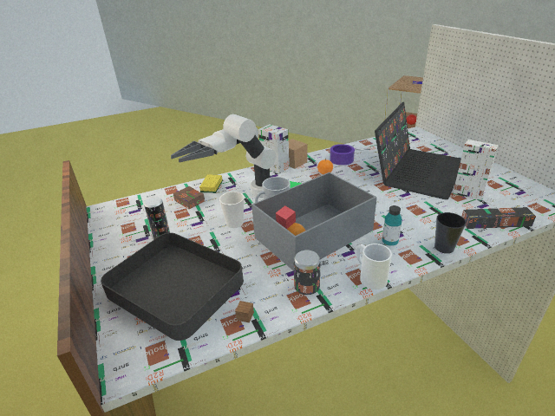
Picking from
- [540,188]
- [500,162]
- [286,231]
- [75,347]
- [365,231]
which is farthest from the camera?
[500,162]

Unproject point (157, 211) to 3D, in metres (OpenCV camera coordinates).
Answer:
(-0.344, 0.011, 1.106)

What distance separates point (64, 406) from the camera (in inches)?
68.46

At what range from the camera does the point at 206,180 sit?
4.683 ft

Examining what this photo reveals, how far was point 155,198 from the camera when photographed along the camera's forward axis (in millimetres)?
1123

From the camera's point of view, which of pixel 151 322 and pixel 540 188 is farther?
pixel 540 188

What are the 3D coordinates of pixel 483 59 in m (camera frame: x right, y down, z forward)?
(0.766, -0.553, 1.436)

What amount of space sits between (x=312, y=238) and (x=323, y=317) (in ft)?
0.671

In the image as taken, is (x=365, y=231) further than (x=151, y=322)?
Yes

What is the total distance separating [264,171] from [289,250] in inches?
15.58

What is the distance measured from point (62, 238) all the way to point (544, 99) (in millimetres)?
1499

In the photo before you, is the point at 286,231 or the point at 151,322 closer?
the point at 151,322

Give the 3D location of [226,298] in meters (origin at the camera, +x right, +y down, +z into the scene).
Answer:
(-0.126, 0.224, 0.955)

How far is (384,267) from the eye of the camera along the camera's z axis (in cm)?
93.2

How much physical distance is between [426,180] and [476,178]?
0.172 metres

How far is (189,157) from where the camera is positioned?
1089 millimetres

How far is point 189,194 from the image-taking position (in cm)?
133.7

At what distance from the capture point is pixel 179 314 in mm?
925

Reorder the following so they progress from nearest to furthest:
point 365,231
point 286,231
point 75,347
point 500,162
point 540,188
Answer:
point 75,347
point 286,231
point 365,231
point 540,188
point 500,162

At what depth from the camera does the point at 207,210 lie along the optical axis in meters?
1.307

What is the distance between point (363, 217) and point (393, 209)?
8.8 centimetres

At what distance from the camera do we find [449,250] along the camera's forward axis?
3.487ft

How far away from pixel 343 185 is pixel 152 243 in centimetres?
59.8
